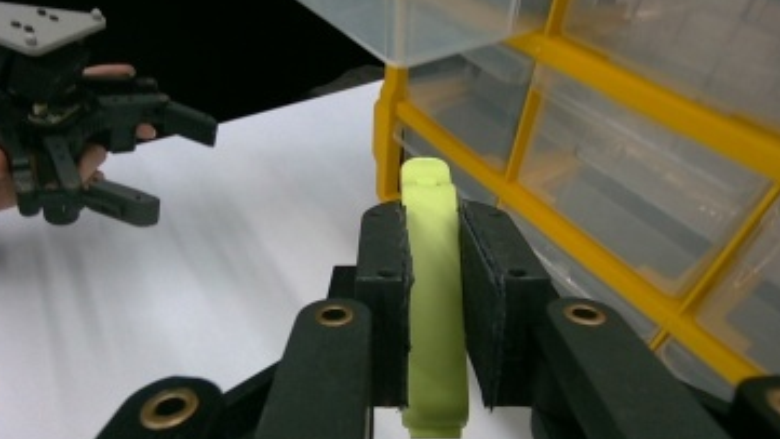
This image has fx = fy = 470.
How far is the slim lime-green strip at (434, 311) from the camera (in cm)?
9.4
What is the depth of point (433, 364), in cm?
8.2
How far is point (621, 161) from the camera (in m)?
0.23
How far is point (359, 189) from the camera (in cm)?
47.7
